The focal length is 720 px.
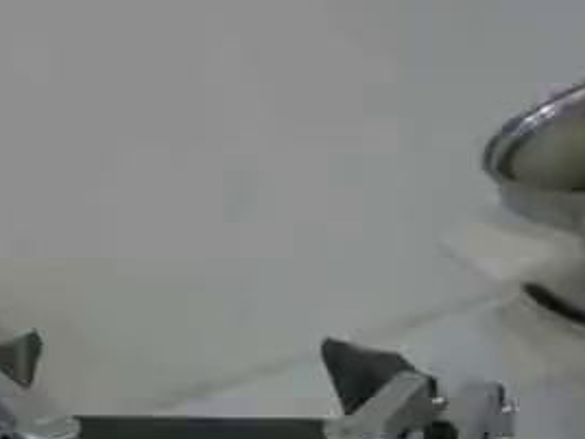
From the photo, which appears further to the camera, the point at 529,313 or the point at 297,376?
the point at 297,376

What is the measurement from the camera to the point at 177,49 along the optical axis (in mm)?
710

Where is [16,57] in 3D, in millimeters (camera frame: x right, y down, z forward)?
(-284, -167, 699)

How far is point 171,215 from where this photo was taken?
75.1 cm

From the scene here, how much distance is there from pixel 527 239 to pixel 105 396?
1.785ft

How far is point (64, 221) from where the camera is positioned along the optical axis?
744 mm

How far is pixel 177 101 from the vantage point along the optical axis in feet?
2.370

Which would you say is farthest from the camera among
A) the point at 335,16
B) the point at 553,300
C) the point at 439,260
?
the point at 439,260

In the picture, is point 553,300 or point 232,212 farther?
point 232,212

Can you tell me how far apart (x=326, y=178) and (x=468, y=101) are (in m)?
0.154

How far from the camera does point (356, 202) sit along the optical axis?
76.0 centimetres

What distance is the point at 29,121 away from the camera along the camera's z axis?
0.716 m

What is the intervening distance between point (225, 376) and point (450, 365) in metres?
0.238

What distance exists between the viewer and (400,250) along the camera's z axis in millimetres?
776

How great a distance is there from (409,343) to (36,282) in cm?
39.4

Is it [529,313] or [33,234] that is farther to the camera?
[33,234]

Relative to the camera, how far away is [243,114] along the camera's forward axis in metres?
0.730

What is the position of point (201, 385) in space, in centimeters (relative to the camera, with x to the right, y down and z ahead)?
(-10.2, 18.2, 80.0)

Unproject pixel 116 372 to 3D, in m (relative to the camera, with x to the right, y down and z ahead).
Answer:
(-0.196, 0.170, 0.790)

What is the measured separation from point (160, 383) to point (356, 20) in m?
0.436

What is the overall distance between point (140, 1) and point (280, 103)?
0.571 feet

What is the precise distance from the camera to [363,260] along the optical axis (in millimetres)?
777

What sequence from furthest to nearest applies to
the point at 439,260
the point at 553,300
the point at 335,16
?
1. the point at 439,260
2. the point at 335,16
3. the point at 553,300
